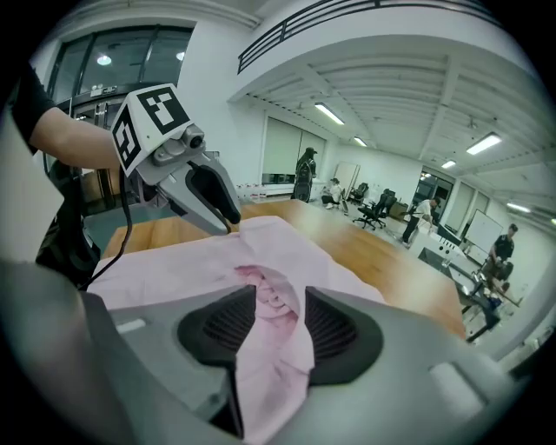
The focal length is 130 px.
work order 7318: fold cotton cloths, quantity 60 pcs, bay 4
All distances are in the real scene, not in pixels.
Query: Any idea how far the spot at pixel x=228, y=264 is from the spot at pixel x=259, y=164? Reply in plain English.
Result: Straight-line distance, the spot at pixel x=228, y=264 to the spot at pixel x=259, y=164: 3.9 m.
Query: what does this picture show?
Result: it's a fisheye view of a gripper pinching a light pink cloth on a wooden table, with another gripper nearby and people in the room behind.
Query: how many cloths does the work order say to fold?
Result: 60 pcs
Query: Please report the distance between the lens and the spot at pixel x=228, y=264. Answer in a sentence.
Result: The camera depth at the spot at pixel x=228, y=264 is 0.3 m.
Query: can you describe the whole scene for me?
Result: a gripper in the foreground is holding a pale pink cloth over a wooden table, and a second gripper with black and white square markers is off to the left near someone's arm. behind them is a bright white room with large windows, ceiling lights and a railing up high. several people are around the room, along with some office chairs.
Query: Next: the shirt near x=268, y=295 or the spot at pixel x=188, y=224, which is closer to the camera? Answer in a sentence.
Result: Comparing the shirt near x=268, y=295 and the spot at pixel x=188, y=224, the smaller distance from the camera belongs to the shirt near x=268, y=295.
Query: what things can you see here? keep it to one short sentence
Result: two grippers, a pale pink cloth, a wooden table, office chairs, a whiteboard, ceiling lights and several people.
